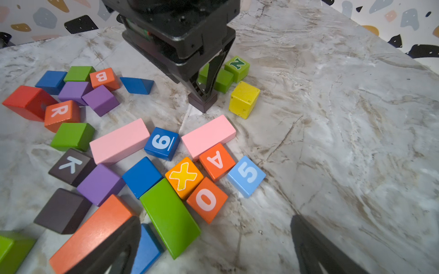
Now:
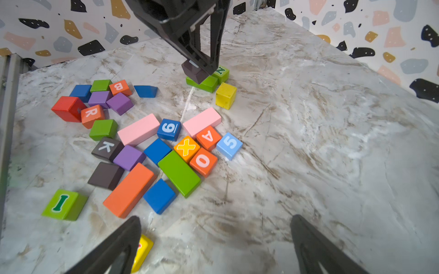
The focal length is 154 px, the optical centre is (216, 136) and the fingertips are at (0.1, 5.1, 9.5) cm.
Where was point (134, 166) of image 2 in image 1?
[106, 200]
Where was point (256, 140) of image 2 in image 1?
[283, 167]
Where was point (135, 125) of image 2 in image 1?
[116, 134]
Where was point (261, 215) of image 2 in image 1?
out of view
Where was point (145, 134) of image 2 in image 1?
[127, 149]
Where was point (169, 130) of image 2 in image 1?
[162, 145]
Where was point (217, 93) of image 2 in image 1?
[233, 97]
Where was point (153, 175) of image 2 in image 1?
[130, 216]
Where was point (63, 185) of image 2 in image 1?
[5, 217]
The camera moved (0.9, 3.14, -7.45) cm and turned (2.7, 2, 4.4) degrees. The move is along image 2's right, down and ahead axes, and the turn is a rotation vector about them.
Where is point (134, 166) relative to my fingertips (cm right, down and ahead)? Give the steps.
In image 1: (106, 200)
Lens distortion: small
Without the rotation = (106, 200) rotated by (-2.7, -2, -4.4) degrees = (101, 219)
Parallax in y = 219 - 166 = 53 px
Pixels from centre = 219 - 136 = 83 px
Depth = (focal length × move down - pixels from centre × move ahead) / parallax = (154 × 3.14 - 83 × (-7.45)) / 53 = (483.56 - (-618.35)) / 53 = 1101.91 / 53 = 20.8 cm
Right of the camera ≈ -11.0 cm
Down from the camera ≈ 3.8 cm
Offset = (right, down, depth) - fingertips = (-11.0, 3.8, 20.8) - (0.1, 5.1, 9.5) = (-11.1, -1.3, 11.3) cm
Is that point where the fingertips would close? no
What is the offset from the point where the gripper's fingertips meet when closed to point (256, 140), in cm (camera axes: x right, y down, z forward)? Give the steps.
In image 1: (283, 167)
Lens distortion: small
Without the rotation = (283, 167) rotated by (-2.7, -2, -4.4) degrees = (280, 169)
Parallax in y = 169 - 140 = 29 px
Pixels from centre = 169 - 136 = 33 px
Depth = (focal length × move down - pixels from centre × move ahead) / parallax = (154 × 3.14 - 33 × (-7.45)) / 29 = (483.56 - (-245.85)) / 29 = 729.41 / 29 = 25.2 cm
Right of the camera = (x - centre x) × depth / focal length = (256 - 216) × 25.2 / 154 = 6.5 cm
Down from the camera = (y - centre y) × depth / focal length = (140 - 136) × 25.2 / 154 = 0.7 cm
Offset = (right, down, depth) - fingertips = (6.5, 0.7, 25.2) - (0.1, 5.1, 9.5) = (6.4, -4.4, 15.7) cm
Is that point where the fingertips would close? no
